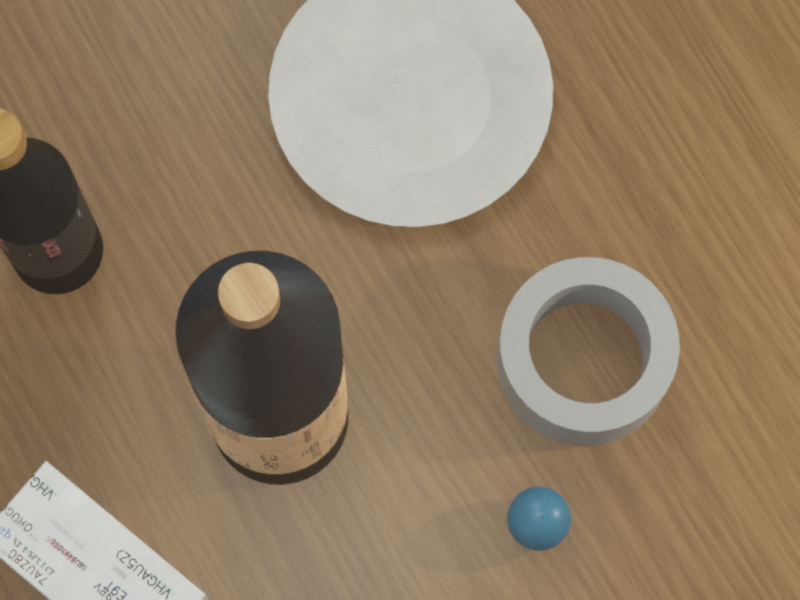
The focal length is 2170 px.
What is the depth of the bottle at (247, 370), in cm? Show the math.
Real size ≈ 8.3 cm
Edges: (189, 380), (342, 355)
Apparent size = sqrt((342 - 189)^2 + (380 - 355)^2) = 155 px
Depth = focal length * real size / apparent size = 2170 * 8.3 / 155 = 116.2 cm
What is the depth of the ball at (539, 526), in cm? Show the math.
Real size ≈ 3.9 cm
Edges: (539, 486), (539, 550)
Apparent size = 550 - 486 = 64 px
Depth = focal length * real size / apparent size = 2170 * 3.9 / 64 = 132.2 cm
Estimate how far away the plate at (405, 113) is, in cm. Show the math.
Real size ≈ 18.2 cm
Edges: (271, 113), (550, 113)
Apparent size = 550 - 271 = 279 px
Depth = focal length * real size / apparent size = 2170 * 18.2 / 279 = 141.6 cm
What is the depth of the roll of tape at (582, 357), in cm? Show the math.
Real size ≈ 11.8 cm
Edges: (544, 435), (628, 267)
Apparent size = sqrt((628 - 544)^2 + (435 - 267)^2) = 188 px
Depth = focal length * real size / apparent size = 2170 * 11.8 / 188 = 136.2 cm
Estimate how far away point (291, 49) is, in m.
1.428
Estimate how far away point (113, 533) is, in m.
1.287
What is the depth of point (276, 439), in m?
1.225
